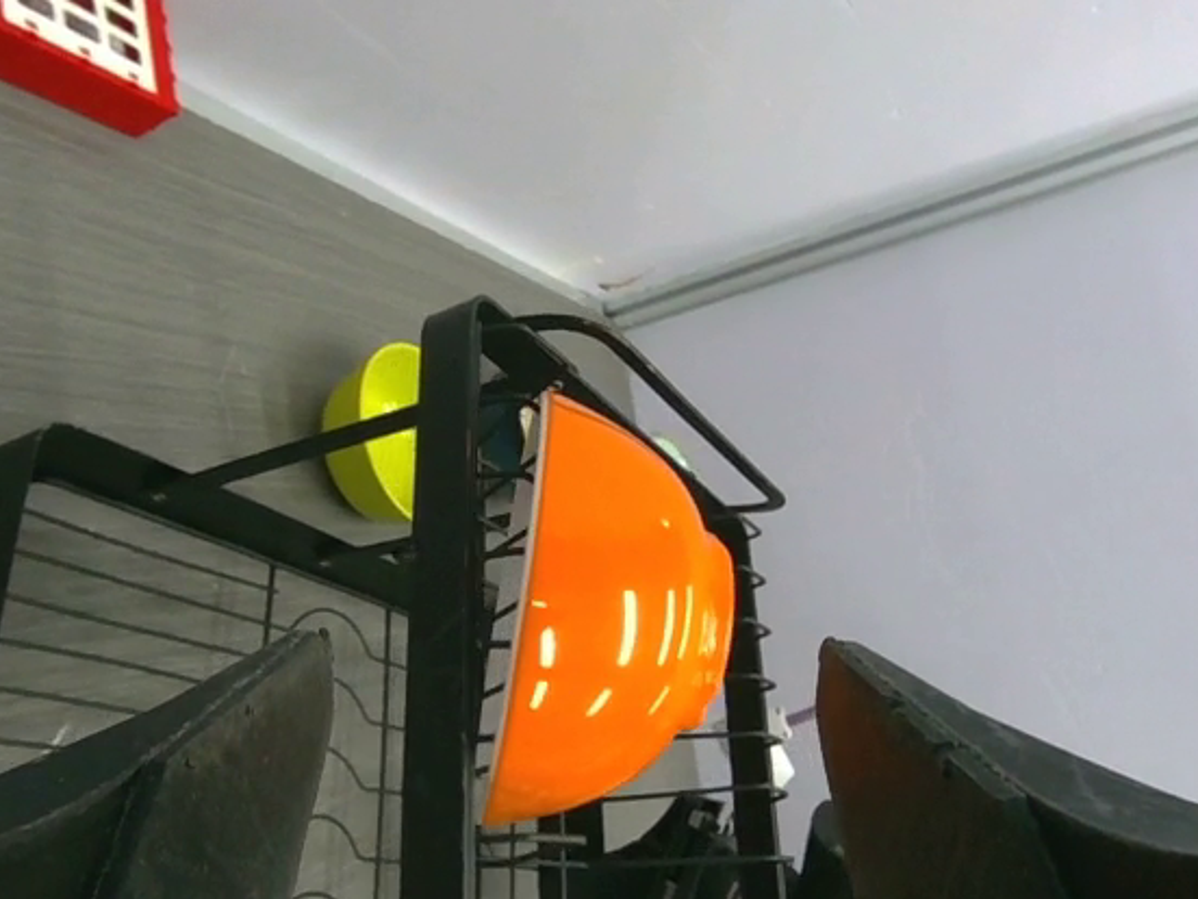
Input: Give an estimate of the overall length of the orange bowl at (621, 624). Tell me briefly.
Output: Estimated 9.1 cm.
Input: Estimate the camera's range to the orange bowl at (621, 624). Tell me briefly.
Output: Somewhere near 21.7 cm.
